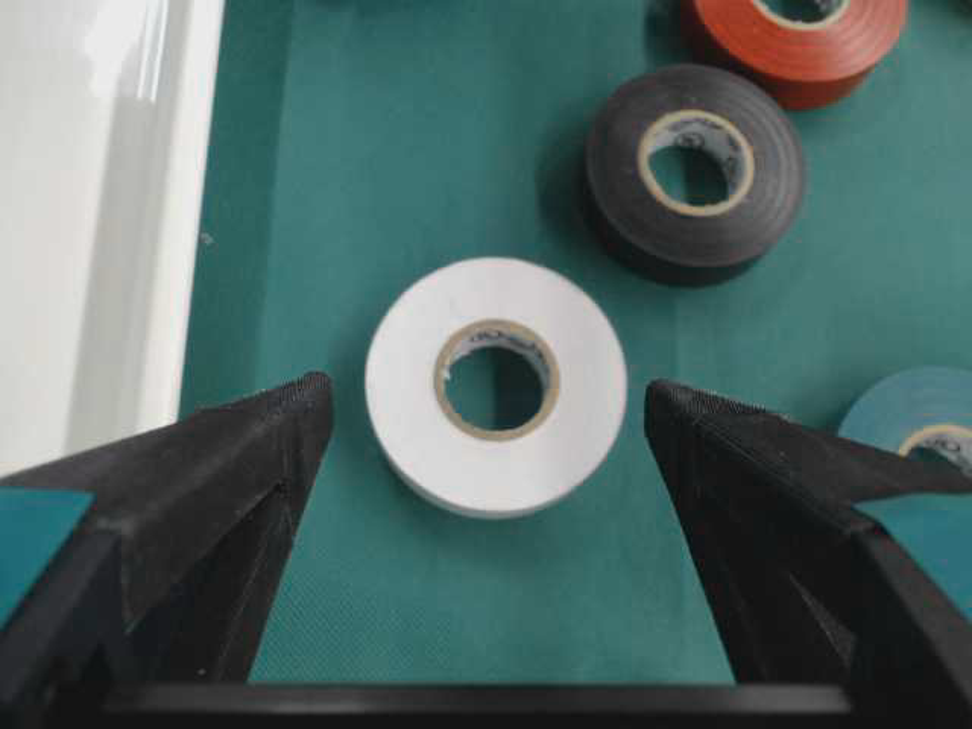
(1) Would a 100 millimeters slot accommodate the white roll at pixel (474, 304) widthwise? Return a boolean.
Solution: true
(2) the depth at the red-orange roll at pixel (808, 64)?
Solution: The red-orange roll at pixel (808, 64) lies at roughly 314 millimeters from the camera.
